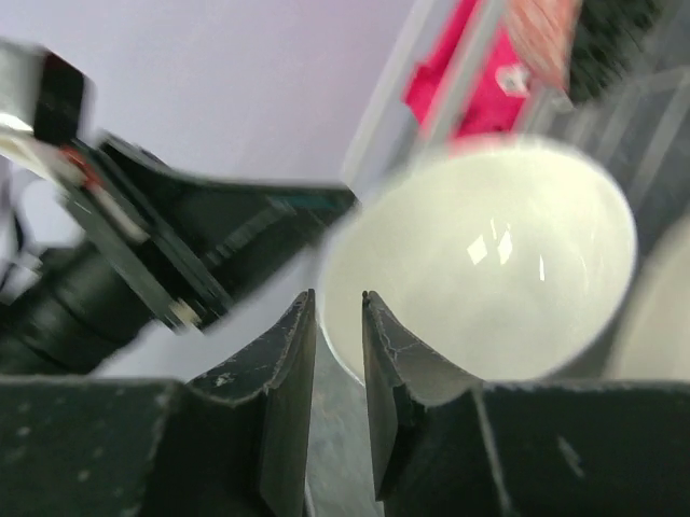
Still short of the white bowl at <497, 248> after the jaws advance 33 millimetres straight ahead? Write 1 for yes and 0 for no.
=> 1
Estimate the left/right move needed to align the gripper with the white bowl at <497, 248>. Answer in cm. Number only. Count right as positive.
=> +7.9
